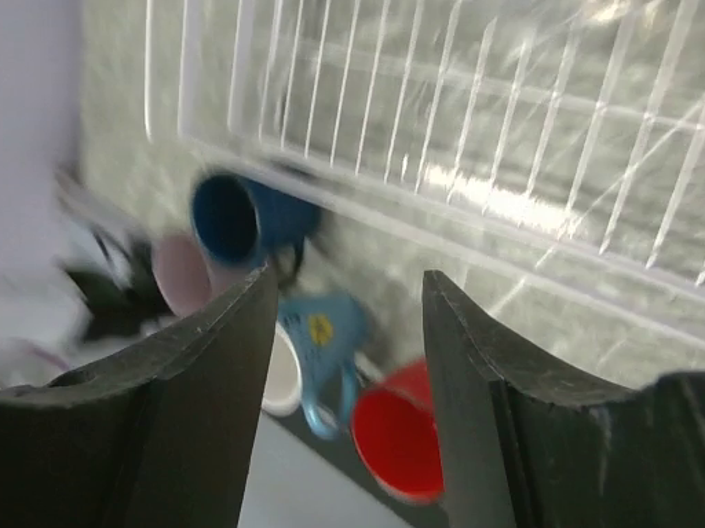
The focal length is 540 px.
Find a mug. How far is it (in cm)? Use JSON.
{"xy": [320, 330], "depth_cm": 43.4}
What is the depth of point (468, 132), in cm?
40.6
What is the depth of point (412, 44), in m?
0.420
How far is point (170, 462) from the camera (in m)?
0.072
